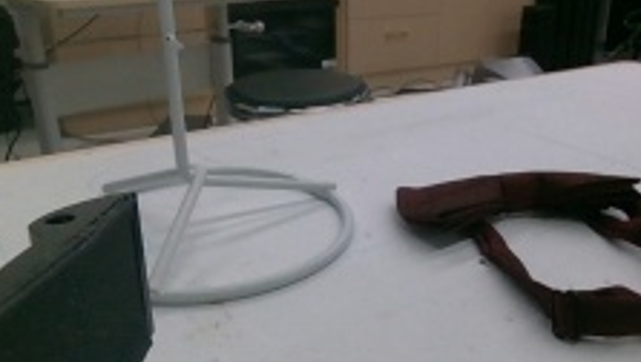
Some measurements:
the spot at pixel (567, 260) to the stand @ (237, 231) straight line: 15.4 cm
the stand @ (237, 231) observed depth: 30.5 cm
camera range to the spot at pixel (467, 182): 31.3 cm
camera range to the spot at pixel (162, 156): 40.5 cm
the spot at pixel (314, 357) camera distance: 21.2 cm
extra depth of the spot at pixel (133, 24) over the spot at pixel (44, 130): 90.0 cm
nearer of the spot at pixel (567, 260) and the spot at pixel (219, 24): The spot at pixel (567, 260)
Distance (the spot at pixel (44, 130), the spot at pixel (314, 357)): 174.3 cm
